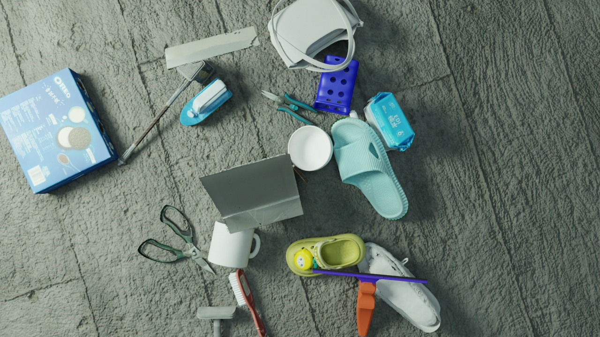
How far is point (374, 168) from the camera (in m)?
0.959
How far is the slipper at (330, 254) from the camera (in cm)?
98.5
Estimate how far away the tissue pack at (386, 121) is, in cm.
98.8
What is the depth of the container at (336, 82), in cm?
100.6
